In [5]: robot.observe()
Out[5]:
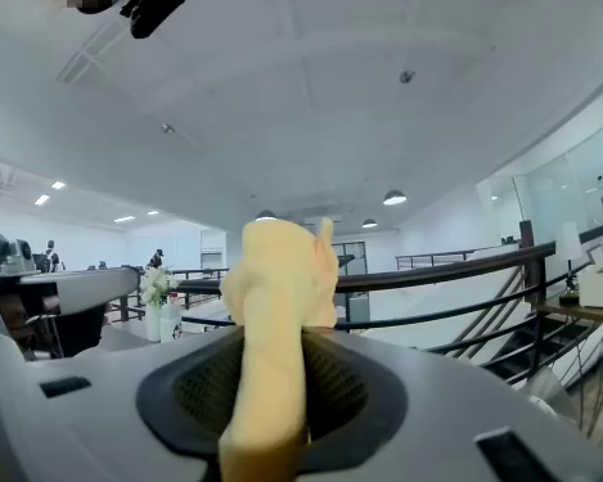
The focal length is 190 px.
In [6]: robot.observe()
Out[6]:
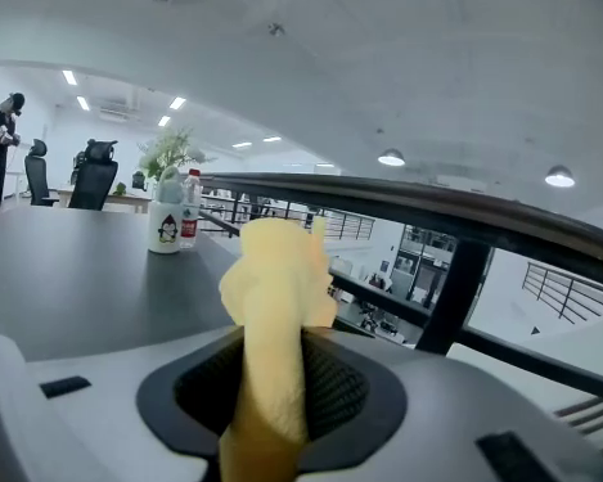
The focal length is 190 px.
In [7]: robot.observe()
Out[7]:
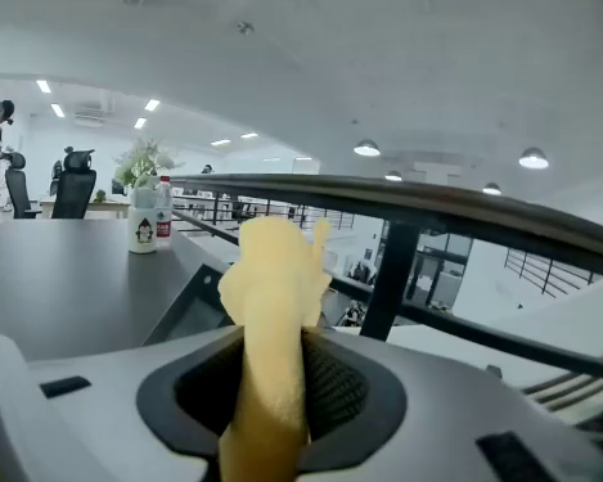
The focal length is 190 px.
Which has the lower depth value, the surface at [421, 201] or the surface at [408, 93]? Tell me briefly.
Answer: The surface at [421, 201] sits closer.
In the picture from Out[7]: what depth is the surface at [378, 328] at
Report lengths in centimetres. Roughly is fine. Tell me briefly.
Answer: Somewhere near 38 cm.
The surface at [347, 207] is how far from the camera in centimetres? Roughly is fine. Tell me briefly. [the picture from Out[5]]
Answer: Looks like 647 cm.
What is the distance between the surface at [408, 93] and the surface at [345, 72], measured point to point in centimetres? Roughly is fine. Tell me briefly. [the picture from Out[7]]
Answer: It comes to 125 cm.
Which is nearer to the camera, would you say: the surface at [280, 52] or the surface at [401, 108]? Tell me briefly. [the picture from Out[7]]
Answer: The surface at [280, 52], I think.
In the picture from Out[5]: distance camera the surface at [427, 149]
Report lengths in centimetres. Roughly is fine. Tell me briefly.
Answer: Roughly 376 cm.
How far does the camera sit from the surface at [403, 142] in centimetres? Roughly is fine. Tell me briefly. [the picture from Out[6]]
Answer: Approximately 419 cm.
